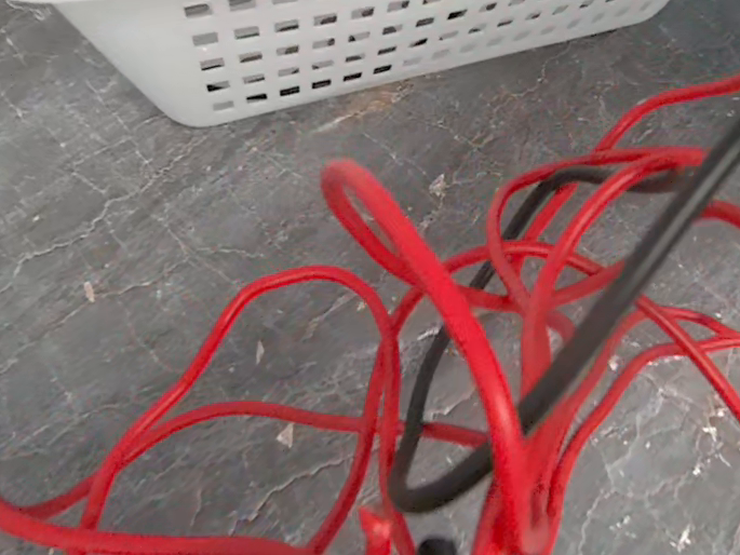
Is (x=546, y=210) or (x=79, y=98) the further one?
(x=79, y=98)

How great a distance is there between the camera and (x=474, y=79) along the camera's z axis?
26.3cm

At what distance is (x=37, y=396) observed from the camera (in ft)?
0.709

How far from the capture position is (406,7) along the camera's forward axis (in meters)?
0.196

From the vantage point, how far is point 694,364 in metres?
0.218

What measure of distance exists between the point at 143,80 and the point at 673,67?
19.3cm

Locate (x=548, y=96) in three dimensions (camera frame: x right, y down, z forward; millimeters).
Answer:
(68, -64, 259)

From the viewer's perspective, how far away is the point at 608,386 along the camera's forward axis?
0.710 feet

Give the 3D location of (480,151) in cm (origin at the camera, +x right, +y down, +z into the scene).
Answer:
(4.0, -4.2, 25.0)

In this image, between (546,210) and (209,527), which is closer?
(209,527)

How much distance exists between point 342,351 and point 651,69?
0.516 ft

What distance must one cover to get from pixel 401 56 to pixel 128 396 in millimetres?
124

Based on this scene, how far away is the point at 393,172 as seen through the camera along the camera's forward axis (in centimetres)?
24.5

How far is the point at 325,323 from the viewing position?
0.225m

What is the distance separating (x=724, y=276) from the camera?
231mm

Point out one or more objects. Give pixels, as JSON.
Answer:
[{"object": "black cable", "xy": [716, 171]}]

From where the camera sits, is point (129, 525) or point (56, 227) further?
point (56, 227)

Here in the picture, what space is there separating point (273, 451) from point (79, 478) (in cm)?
4.9
